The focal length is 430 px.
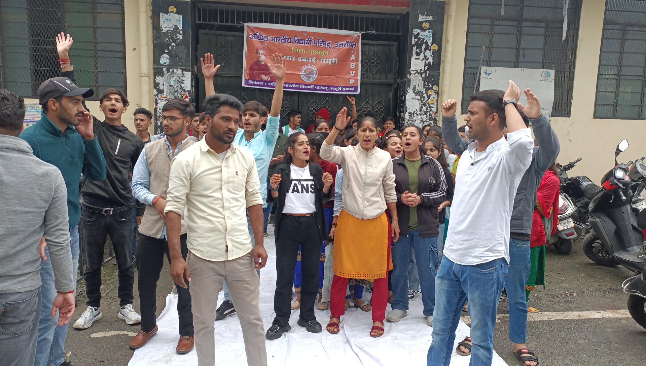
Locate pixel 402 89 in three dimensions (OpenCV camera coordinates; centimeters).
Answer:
(159, -186, 856)

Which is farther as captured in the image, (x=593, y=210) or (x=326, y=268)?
(x=593, y=210)

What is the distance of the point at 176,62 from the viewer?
774 centimetres

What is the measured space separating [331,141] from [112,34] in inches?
243

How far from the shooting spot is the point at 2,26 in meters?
7.70

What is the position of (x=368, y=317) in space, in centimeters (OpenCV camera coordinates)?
(46, 135, 429)

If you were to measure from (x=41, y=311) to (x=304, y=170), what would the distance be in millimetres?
2270

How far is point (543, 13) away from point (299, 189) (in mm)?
7526

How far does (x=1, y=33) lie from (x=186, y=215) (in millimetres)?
7315

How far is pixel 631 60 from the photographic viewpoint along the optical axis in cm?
891

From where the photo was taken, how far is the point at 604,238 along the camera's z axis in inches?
217

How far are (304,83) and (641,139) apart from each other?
7122 millimetres

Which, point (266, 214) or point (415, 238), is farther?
point (266, 214)

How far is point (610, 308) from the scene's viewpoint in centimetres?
477

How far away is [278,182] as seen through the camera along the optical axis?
3.92 metres

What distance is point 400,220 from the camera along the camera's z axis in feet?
13.8

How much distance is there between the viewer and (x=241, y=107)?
2.88m

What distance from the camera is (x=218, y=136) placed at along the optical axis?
279cm

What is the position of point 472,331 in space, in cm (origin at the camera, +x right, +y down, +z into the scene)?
(92, 92, 265)

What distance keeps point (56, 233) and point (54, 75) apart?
7217mm

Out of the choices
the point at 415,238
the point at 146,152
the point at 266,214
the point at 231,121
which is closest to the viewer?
the point at 231,121

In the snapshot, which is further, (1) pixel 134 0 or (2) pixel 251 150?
(1) pixel 134 0

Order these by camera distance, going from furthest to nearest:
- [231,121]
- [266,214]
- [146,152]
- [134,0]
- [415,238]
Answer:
[134,0], [266,214], [415,238], [146,152], [231,121]
